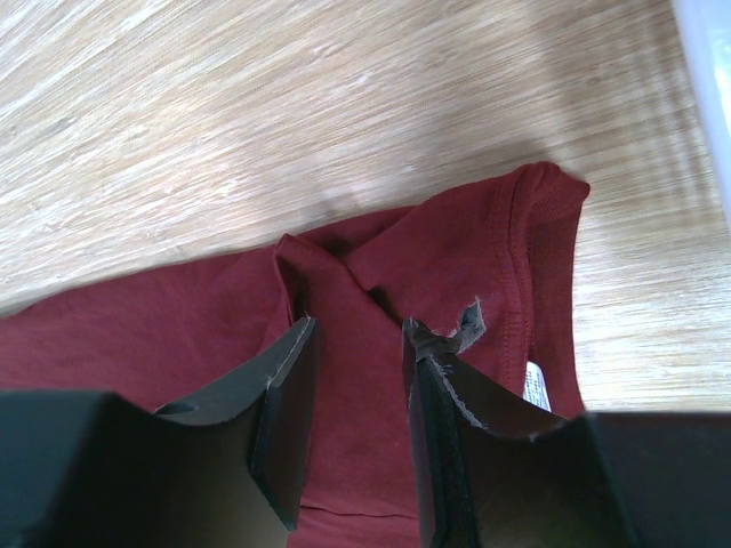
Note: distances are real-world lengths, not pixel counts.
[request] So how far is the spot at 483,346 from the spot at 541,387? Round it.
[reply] 3 cm
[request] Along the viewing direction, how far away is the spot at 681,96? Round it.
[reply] 15 cm
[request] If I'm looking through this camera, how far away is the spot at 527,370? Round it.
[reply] 20 cm
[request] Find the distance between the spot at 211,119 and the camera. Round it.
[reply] 22 cm
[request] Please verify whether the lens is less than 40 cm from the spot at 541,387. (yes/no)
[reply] yes
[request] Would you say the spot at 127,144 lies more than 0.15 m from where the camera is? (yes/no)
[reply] yes
